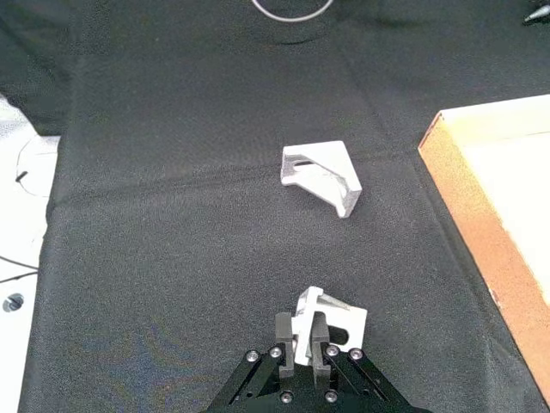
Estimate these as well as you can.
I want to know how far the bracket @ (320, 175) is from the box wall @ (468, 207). 9.7 cm
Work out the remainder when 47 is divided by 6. The remainder is 5.
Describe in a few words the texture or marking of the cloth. Fine weave with faint creases
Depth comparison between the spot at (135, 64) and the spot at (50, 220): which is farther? the spot at (135, 64)
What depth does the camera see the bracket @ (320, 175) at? 23.1 cm
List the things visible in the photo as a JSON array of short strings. ["metal corner bracket", "metal corner bracket", "black gripper", "cardboard box", "black cloth", "grey cable", "thin dark wires"]
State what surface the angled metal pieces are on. They are on a surface covered with black cloth.
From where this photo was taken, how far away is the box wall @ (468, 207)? 21.5 cm
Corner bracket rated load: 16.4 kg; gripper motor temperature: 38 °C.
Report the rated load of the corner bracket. The corner bracket's rated load is 16.4 kg.
